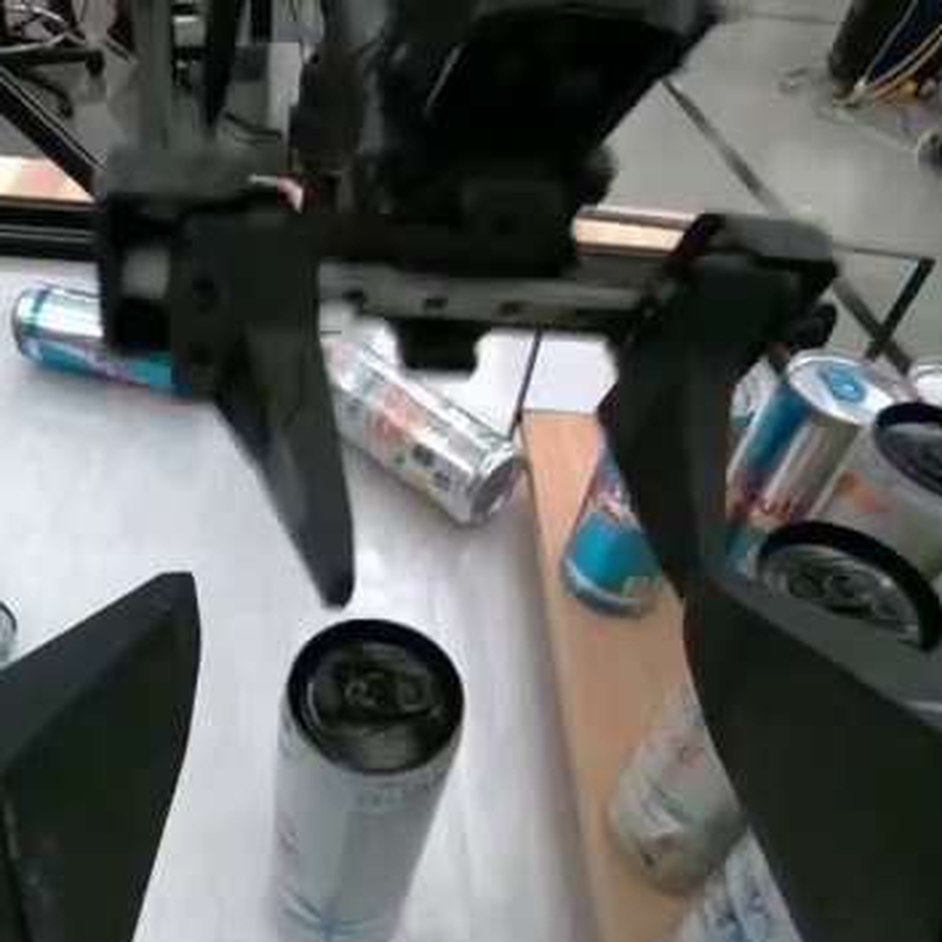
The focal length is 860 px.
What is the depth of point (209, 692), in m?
0.432
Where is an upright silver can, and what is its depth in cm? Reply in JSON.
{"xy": [364, 748], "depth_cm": 24.7}
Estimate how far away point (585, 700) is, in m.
0.396
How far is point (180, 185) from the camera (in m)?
0.177
